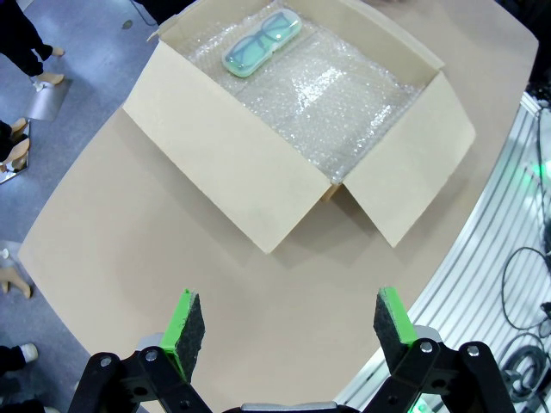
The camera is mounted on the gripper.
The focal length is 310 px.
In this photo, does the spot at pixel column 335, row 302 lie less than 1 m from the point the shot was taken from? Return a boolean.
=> True
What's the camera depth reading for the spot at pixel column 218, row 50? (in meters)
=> 0.505
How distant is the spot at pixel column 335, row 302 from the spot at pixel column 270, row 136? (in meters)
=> 0.252
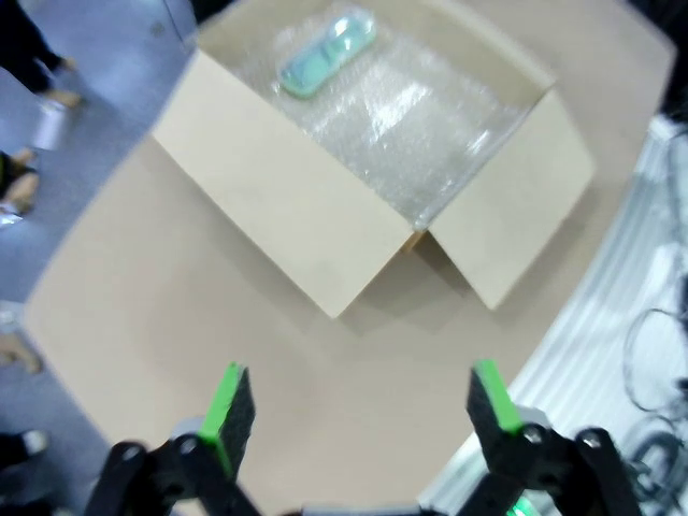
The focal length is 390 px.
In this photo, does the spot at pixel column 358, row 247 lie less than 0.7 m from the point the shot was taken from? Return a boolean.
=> True
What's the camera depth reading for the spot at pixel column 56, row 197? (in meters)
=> 1.466
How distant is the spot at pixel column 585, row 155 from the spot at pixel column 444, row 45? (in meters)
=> 0.240
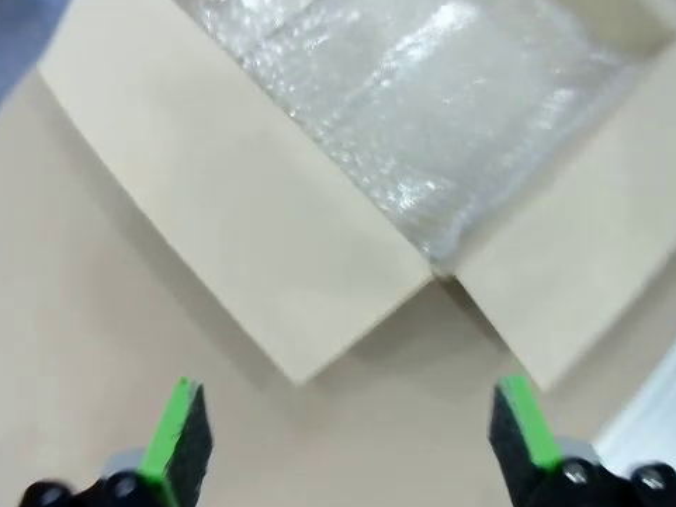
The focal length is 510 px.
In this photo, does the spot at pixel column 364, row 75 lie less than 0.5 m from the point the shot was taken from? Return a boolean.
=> True
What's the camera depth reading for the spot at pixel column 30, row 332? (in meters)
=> 0.386
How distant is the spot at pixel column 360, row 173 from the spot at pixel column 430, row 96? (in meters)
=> 0.085
